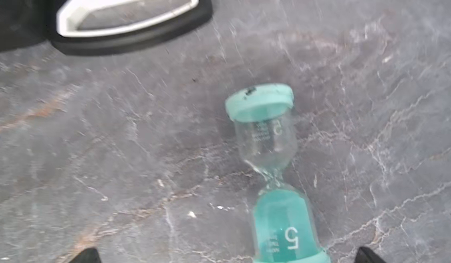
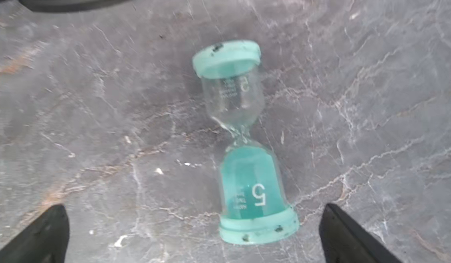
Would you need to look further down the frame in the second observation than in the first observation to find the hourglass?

no

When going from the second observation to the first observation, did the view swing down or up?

up

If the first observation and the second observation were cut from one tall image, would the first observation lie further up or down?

up

